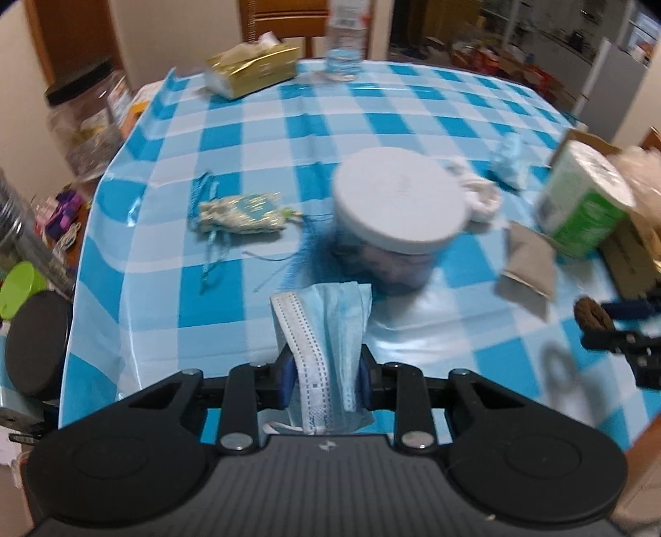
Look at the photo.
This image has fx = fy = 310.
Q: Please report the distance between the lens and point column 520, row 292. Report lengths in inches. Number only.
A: 9.8
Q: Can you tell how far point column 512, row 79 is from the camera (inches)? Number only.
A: 87.6
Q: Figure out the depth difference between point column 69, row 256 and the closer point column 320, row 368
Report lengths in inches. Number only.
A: 4.6
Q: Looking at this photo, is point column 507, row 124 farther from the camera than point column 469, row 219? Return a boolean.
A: true
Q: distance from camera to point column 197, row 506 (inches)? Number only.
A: 1.5
